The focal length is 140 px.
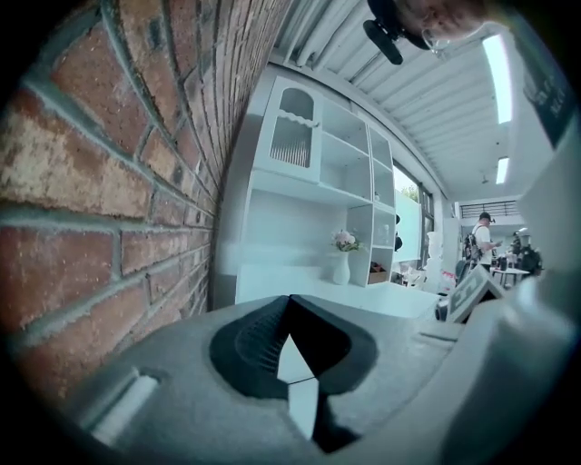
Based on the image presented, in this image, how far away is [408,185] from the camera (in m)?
2.294

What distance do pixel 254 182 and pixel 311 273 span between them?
25.01 inches

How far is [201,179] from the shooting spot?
30.5 centimetres

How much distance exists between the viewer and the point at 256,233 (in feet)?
2.687

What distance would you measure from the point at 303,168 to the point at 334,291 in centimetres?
61.4

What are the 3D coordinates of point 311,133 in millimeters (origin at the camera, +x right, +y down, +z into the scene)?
(107, -468, 589)

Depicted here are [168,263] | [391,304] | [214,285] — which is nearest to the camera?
[168,263]

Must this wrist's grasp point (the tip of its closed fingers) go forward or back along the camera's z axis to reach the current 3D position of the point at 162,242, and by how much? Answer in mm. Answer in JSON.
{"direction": "forward", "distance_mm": 55}

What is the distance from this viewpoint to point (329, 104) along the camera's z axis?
0.691 meters

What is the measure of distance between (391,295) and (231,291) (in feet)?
2.985

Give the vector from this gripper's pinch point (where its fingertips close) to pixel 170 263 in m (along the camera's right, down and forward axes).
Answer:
(-0.218, 0.008, 0.082)

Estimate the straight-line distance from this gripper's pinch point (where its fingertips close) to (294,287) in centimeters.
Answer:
60.4

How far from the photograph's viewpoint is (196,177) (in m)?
0.269

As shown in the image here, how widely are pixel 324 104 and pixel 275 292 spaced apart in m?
1.134

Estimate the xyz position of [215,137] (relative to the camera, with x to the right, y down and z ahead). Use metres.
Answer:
(-0.217, -0.268, 0.327)

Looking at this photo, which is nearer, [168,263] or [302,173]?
[168,263]

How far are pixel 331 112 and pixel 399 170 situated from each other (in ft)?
7.876

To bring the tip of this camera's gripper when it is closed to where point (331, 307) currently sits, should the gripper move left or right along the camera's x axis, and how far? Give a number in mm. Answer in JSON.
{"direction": "right", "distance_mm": 21}

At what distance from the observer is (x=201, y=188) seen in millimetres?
320

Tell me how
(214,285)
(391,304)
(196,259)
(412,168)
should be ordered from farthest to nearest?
(412,168) → (214,285) → (391,304) → (196,259)

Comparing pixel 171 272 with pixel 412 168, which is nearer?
pixel 171 272

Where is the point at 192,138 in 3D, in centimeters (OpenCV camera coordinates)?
(-17.8, -16.7, 19.3)

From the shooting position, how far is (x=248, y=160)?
0.801 m

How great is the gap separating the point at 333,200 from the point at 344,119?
0.624m

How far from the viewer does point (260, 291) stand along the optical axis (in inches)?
21.72

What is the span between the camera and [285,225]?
2.895 feet
